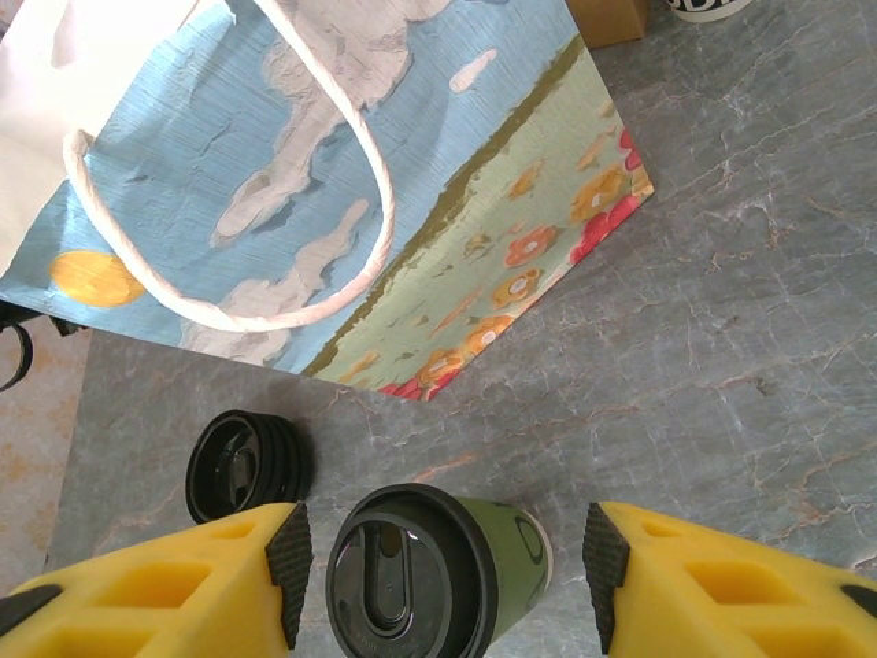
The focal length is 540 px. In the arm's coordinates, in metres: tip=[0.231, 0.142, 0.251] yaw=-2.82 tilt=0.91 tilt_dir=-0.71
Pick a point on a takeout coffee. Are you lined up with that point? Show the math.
Takeout coffee: at (413, 583)
Spot straight below the gripper: (692, 499)
Error right in the image ≈ -0.094 m
Error up in the image ≈ -0.033 m
Image right, in the arm's axes = (cos(yaw), sin(yaw)) = (cos(-2.82), sin(-2.82)) = (-0.949, -0.316)
Image up, in the arm's axes = (-sin(yaw), cos(yaw)) = (0.316, -0.949)
Move = error right · image right + error up · image up = -0.094 · (-0.949, -0.316) + (-0.033) · (0.316, -0.949) = (0.079, 0.061) m
Goal = tip + move = (0.231, 0.142) + (0.079, 0.061) = (0.310, 0.203) m
Distance to move = √(0.079² + 0.061²) = 0.100 m
Lined up (within 0.02 m)? 0.100 ≥ 0.02, so no
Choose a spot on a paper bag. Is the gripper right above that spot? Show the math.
Paper bag: at (344, 206)
Spot straight below the gripper: (692, 499)
Error right in the image ≈ -0.084 m
Error up in the image ≈ 0.113 m
Image right, in the arm's axes = (cos(yaw), sin(yaw)) = (cos(-2.82), sin(-2.82)) = (-0.949, -0.316)
Image up, in the arm's axes = (-sin(yaw), cos(yaw)) = (0.316, -0.949)
Move = error right · image right + error up · image up = -0.084 · (-0.949, -0.316) + 0.113 · (0.316, -0.949) = (0.115, -0.081) m
Goal = tip + move = (0.231, 0.142) + (0.115, -0.081) = (0.346, 0.061) m
Distance to move = √(0.115² + (-0.081)²) = 0.141 m
Lined up (within 0.02 m)? 0.141 ≥ 0.02, so no
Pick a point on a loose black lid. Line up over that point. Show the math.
Loose black lid: at (248, 468)
Spot straight below the gripper: (692, 499)
Error right in the image ≈ -0.305 m
Error up in the image ≈ 0.020 m
Image right, in the arm's axes = (cos(yaw), sin(yaw)) = (cos(-2.82), sin(-2.82)) = (-0.949, -0.316)
Image up, in the arm's axes = (-sin(yaw), cos(yaw)) = (0.316, -0.949)
Move = error right · image right + error up · image up = -0.305 · (-0.949, -0.316) + 0.020 · (0.316, -0.949) = (0.296, 0.077) m
Goal = tip + move = (0.231, 0.142) + (0.296, 0.077) = (0.527, 0.219) m
Distance to move = √(0.296² + 0.077²) = 0.306 m
Lined up already (within 0.02 m)? 0.306 ≥ 0.02, so no
